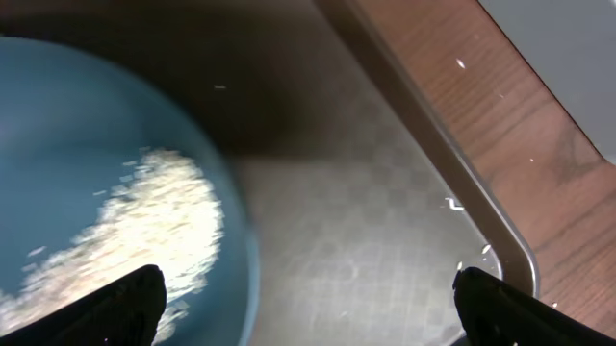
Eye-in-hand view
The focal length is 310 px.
the light-blue bowl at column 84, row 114 left-right relation to gripper: left
approach-axis distance from fingertips to the light-blue bowl: 0.102 m
